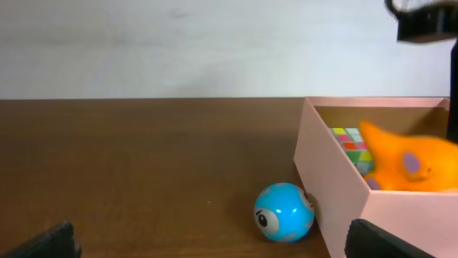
Question: If a tag for the gripper must sit beside it facing away from the blue ball, should it go on the gripper's right or left side?
Answer: Left

Question: To move the multicoloured puzzle cube @ (348,138) to the centre of the picture, should it be slid right or left?
Answer: Left

